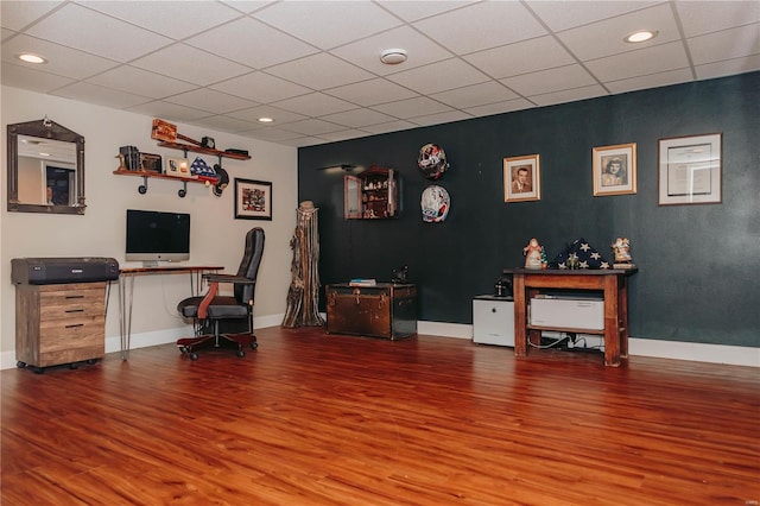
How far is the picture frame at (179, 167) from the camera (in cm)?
582.0
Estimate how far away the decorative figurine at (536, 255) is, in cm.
508.2
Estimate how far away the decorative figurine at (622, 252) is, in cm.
487.1
